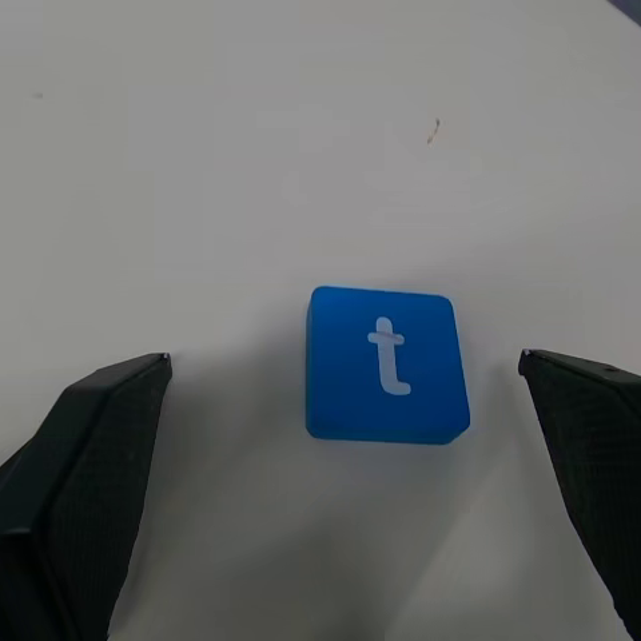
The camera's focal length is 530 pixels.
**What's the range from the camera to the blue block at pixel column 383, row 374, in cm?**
10.8 centimetres

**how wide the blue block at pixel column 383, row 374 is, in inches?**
1.3 inches

